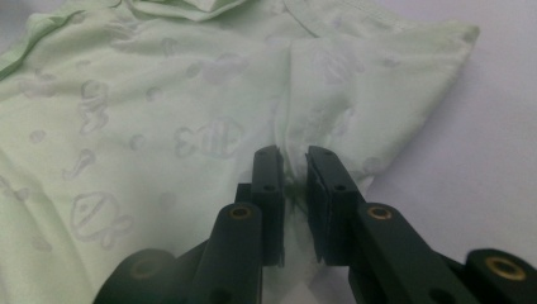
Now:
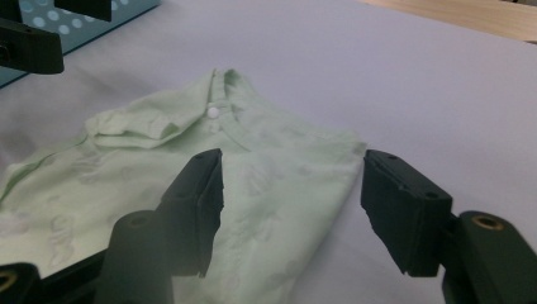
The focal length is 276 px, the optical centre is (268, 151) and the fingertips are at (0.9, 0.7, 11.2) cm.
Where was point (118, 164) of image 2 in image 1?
[159, 34]
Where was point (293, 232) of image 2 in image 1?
[376, 129]
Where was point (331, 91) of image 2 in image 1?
out of view
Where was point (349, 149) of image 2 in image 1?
[457, 35]
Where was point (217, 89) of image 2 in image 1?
out of view
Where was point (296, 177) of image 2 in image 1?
[381, 69]
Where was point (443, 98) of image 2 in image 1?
out of view
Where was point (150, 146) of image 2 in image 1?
[198, 18]
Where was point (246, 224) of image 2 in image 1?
[325, 115]
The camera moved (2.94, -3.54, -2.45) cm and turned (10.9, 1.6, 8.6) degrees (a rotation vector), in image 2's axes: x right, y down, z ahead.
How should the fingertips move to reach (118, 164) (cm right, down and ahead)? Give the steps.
Same point in image 1: (159, 34)
Lens distortion: small
Corrected for the turn = (159, 34) rotated by (-10.9, -1.6, -8.6) degrees = (144, 108)
Parallax in y = 108 − 164 = -56 px
Pixels from centre = 108 − 151 = -43 px
Depth = (focal length × move down − pixels from centre × move ahead) ÷ parallax = (276 × (-3.54) − (-43) × (-2.45)) ÷ (-56) = (-977.04 − 105.35) ÷ (-56) = -1082.39 ÷ (-56) = 19.3 cm
Right of the camera = (x − centre x) × depth ÷ focal length = (118 − 268) × 19.3 ÷ 276 = -10.5 cm
Down from the camera = (y − centre y) × depth ÷ focal length = (164 − 151) × 19.3 ÷ 276 = 0.9 cm
From the fingertips = (right, down, depth) − fingertips = (-10.5, 0.9, 19.3) − (0.9, 0.7, 11.2) = (-11.4, 0.2, 8.1) cm
Between the fingers? no
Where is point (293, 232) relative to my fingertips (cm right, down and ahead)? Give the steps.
Same point in image 1: (376, 129)
Lens distortion: small
Corrected for the turn = (376, 129) rotated by (-10.9, -1.6, -8.6) degrees = (366, 166)
Parallax in x = 366 − 293 = 73 px
Pixels from centre = 366 − 268 = 98 px
Depth = (focal length × move right − pixels from centre × move ahead) ÷ parallax = (276 × 2.94 − 98 × (-2.45)) ÷ 73 = (811.44 − (-240.1)) ÷ 73 = 1051.54 ÷ 73 = 14.4 cm
Right of the camera = (x − centre x) × depth ÷ focal length = (293 − 268) × 14.4 ÷ 276 = 1.3 cm
Down from the camera = (y − centre y) × depth ÷ focal length = (232 − 151) × 14.4 ÷ 276 = 4.2 cm
From the fingertips = (right, down, depth) − fingertips = (1.3, 4.2, 14.4) − (0.9, 0.7, 11.2) = (0.4, 3.5, 3.2) cm
Between the fingers? no
